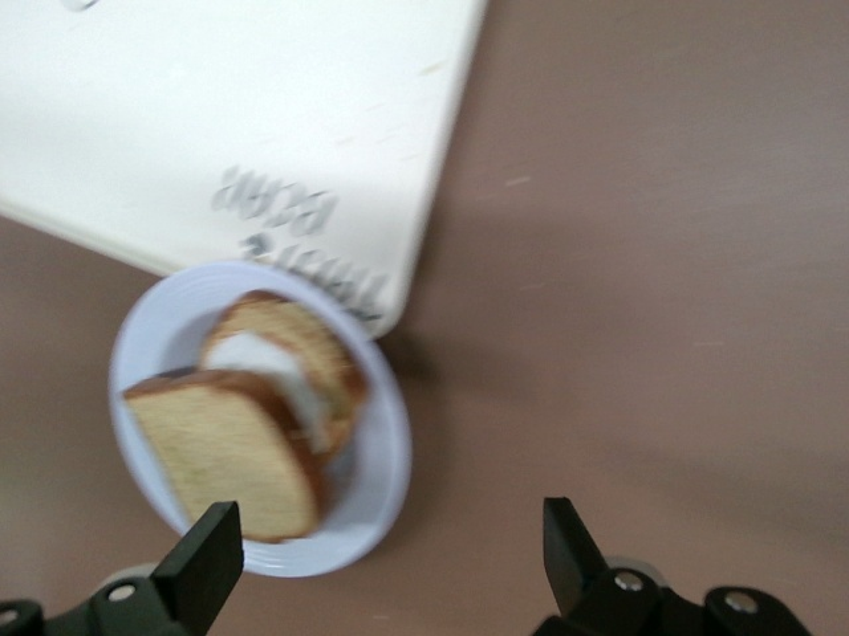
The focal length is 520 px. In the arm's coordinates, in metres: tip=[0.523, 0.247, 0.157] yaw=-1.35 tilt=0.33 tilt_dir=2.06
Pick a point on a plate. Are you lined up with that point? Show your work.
Plate: at (163, 330)
Where the gripper would land: (489, 366)
Offset right in the picture ~ -0.215 m
Offset up in the picture ~ 0.018 m
Picture right, in the arm's axes = (cos(yaw), sin(yaw)) = (cos(-1.35), sin(-1.35)) = (0.219, -0.976)
Picture up, in the arm's axes = (-sin(yaw), cos(yaw)) = (0.976, 0.219)
Move = offset right * picture right + offset up * picture up = -0.215 * (0.219, -0.976) + 0.018 * (0.976, 0.219) = (-0.030, 0.214) m
Target = tip + move = (0.523, 0.247) + (-0.030, 0.214) = (0.493, 0.461) m
Length of the move = sqrt((-0.030)**2 + 0.214**2) = 0.216 m
Lined up (within 0.02 m)? 0.216 >= 0.02, so no
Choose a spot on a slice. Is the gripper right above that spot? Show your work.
Slice: at (226, 436)
Where the gripper would land: (489, 366)
Offset right in the picture ~ -0.132 m
Offset up in the picture ~ -0.029 m
Picture right, in the arm's axes = (cos(yaw), sin(yaw)) = (cos(-1.35), sin(-1.35)) = (0.219, -0.976)
Picture up, in the arm's axes = (-sin(yaw), cos(yaw)) = (0.976, 0.219)
Move = offset right * picture right + offset up * picture up = -0.132 * (0.219, -0.976) + (-0.029) * (0.976, 0.219) = (-0.057, 0.122) m
Target = tip + move = (0.523, 0.247) + (-0.057, 0.122) = (0.466, 0.369) m
Length of the move = sqrt((-0.057)**2 + 0.122**2) = 0.135 m
Lined up (within 0.02 m)? 0.135 >= 0.02, so no
